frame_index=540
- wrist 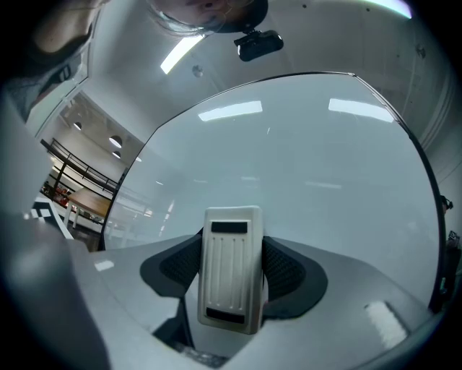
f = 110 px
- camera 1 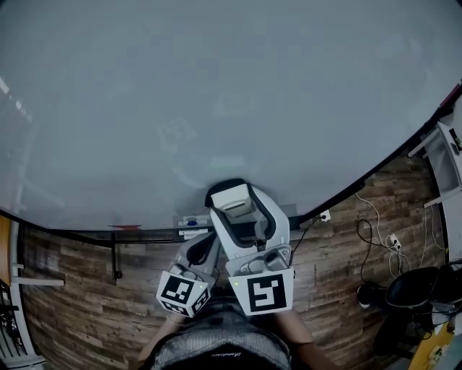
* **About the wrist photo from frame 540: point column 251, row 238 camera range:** 7.8 centimeters
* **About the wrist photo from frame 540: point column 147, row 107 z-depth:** 193.3 centimeters
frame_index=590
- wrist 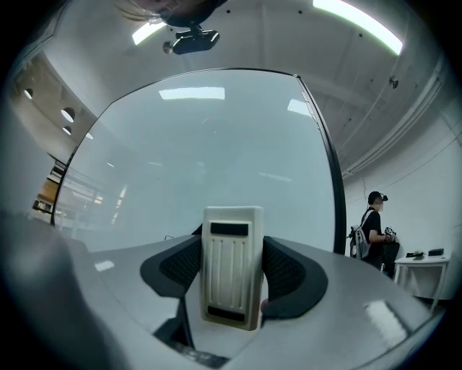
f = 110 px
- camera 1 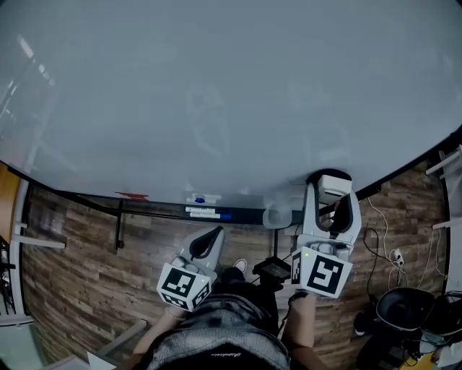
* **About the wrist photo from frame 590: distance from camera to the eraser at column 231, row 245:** 7.6 centimeters
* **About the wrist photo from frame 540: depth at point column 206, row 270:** 7.5 centimeters
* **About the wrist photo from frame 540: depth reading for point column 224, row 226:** 8.7 centimeters
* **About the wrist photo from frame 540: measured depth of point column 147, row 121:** 214.6 centimeters
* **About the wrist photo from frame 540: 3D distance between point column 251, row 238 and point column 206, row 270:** 4.7 centimeters
